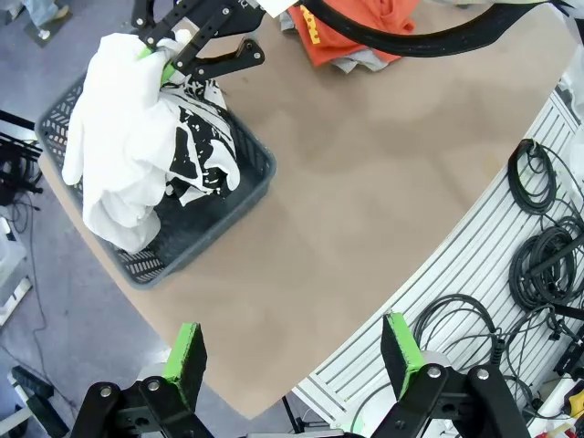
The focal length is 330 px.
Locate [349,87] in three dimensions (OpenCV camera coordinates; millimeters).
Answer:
(97, -217, 506)

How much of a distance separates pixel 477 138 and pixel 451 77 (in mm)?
123

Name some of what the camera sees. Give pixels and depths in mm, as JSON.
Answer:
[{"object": "bare brown table", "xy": [365, 210], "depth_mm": 491}]

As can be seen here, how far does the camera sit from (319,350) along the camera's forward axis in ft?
1.550

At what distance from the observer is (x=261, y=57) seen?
0.801 ft

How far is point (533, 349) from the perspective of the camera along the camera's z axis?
0.621m

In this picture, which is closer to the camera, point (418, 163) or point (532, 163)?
point (418, 163)

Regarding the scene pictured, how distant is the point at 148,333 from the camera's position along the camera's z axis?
131.5 cm

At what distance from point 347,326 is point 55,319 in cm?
154.3

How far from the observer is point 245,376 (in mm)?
466

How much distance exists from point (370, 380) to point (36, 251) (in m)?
1.628

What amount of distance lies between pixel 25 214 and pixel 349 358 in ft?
5.581

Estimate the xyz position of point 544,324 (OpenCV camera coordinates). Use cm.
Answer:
(63.8, 26.3, 62.5)

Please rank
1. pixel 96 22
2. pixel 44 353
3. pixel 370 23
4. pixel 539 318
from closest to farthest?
pixel 370 23
pixel 539 318
pixel 44 353
pixel 96 22

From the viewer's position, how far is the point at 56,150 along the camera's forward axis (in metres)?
0.383

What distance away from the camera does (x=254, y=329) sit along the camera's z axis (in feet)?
1.549

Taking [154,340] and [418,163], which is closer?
[418,163]

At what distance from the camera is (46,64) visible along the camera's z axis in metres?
1.409
